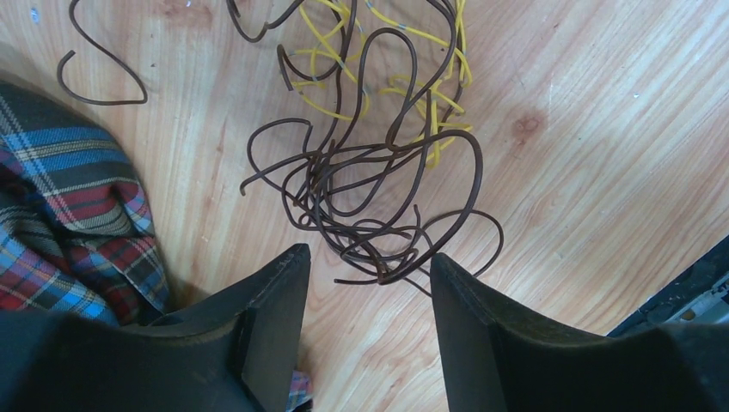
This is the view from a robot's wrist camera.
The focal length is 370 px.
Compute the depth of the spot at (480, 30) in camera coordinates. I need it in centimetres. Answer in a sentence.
The spot at (480, 30) sits 15.5 cm from the camera.
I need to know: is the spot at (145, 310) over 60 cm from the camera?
No.
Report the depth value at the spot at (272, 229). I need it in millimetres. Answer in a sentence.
The depth of the spot at (272, 229) is 223 mm.
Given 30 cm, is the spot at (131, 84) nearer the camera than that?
Yes.
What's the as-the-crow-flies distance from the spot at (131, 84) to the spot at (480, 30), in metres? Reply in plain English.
Straight-line distance, the spot at (131, 84) to the spot at (480, 30): 0.176 m.
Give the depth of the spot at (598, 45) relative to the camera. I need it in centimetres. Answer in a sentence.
The z-distance from the camera to the spot at (598, 45) is 15.1 cm.
